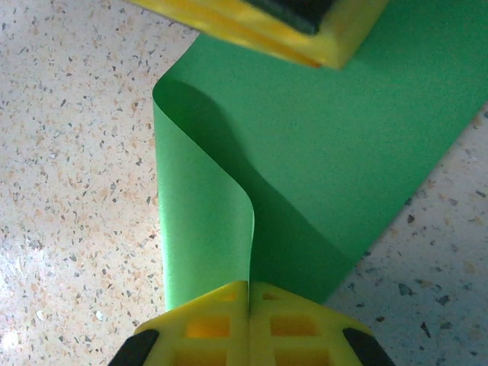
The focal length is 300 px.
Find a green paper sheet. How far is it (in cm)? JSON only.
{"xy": [288, 162], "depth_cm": 10.0}
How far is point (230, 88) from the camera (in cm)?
11.0
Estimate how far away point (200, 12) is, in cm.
6.1
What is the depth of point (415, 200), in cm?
8.8
